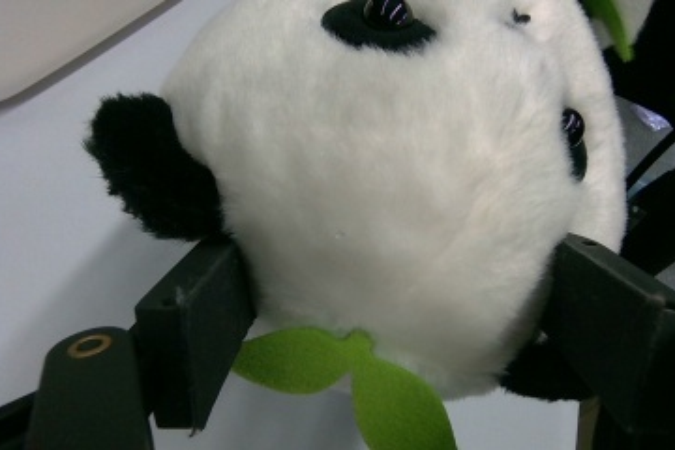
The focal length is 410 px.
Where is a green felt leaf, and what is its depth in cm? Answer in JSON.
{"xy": [293, 360], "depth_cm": 8.4}
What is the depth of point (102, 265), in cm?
17.4
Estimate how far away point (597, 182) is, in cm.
8.9
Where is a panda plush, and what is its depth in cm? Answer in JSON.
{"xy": [375, 135], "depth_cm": 7.1}
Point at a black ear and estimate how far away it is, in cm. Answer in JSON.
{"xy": [164, 184], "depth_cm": 7.6}
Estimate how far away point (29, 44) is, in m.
0.187
